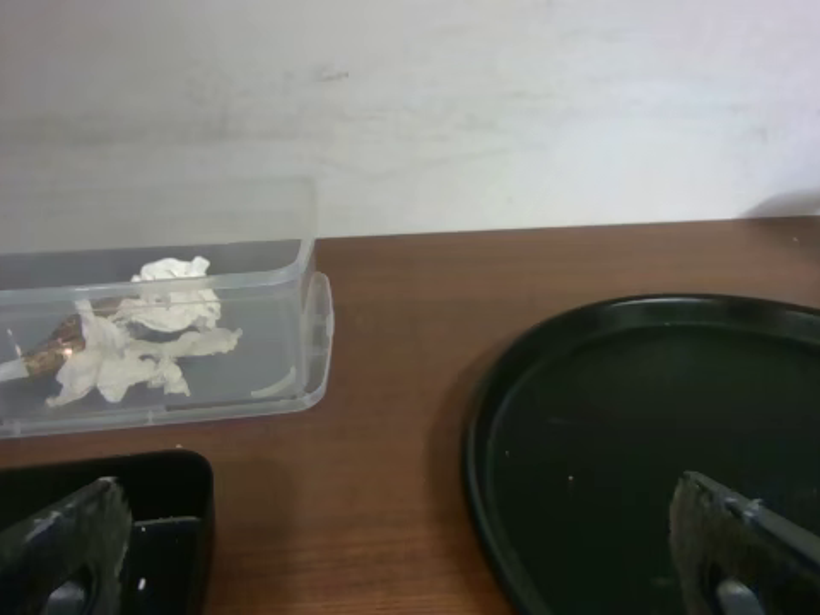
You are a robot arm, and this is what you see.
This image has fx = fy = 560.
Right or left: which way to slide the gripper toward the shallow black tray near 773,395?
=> Right, no doubt.
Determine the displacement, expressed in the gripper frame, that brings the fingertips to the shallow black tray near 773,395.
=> You'd move 25.3 cm to the right, 14.8 cm down and 24.5 cm forward.
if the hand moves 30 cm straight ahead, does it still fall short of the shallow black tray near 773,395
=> no
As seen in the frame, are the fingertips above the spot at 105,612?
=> Yes.
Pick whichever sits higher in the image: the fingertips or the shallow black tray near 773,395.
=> The shallow black tray near 773,395 is higher in the image.
